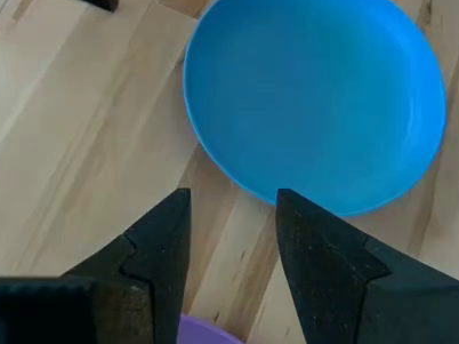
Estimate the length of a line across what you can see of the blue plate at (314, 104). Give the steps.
Real size ≈ 19.8 cm
Edges: (184, 66), (446, 114)
Apparent size = √((446 − 184)² + (114 − 66)²) = 266 px
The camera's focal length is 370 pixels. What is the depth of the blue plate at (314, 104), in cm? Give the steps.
Distance from the camera = focal length × real size ÷ apparent size = 370 × 19.8 ÷ 266 = 27.5 cm
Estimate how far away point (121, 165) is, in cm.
27.9
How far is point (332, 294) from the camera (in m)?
0.070
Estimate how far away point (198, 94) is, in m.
0.277
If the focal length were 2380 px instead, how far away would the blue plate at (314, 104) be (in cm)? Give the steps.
Distance from the camera = focal length × real size ÷ apparent size = 2380 × 19.8 ÷ 266 = 177.2 cm
